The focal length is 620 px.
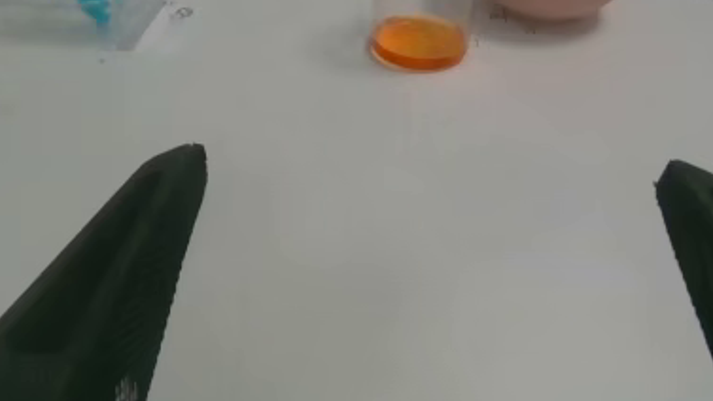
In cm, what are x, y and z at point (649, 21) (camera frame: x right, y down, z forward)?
(25.3, -15.4, 51.6)

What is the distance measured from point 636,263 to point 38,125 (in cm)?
35.7

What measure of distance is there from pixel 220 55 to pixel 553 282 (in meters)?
0.290

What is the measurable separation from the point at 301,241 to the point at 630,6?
0.402 m

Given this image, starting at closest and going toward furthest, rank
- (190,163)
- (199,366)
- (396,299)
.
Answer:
1. (190,163)
2. (199,366)
3. (396,299)

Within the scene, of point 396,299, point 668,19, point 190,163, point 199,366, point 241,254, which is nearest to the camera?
point 190,163

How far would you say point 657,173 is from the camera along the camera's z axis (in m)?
0.364

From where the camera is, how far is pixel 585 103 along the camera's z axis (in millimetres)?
419

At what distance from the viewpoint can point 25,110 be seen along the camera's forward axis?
1.299ft

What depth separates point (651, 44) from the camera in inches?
19.16

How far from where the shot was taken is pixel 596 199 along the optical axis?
1.132ft

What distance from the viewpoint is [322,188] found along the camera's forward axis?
13.67 inches

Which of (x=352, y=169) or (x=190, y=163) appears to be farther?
(x=352, y=169)

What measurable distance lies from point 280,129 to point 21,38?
9.06 inches

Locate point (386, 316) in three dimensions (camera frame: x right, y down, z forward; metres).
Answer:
(0.014, 0.053, 0.281)

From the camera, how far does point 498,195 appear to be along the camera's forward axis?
345 mm

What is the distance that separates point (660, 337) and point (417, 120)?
0.197m

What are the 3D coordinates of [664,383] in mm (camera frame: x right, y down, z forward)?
(133, 78, 257)

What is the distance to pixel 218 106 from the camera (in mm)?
405

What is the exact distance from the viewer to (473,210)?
0.336m

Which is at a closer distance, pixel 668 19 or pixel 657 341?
pixel 657 341

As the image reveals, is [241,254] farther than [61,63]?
No

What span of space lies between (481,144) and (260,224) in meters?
0.148
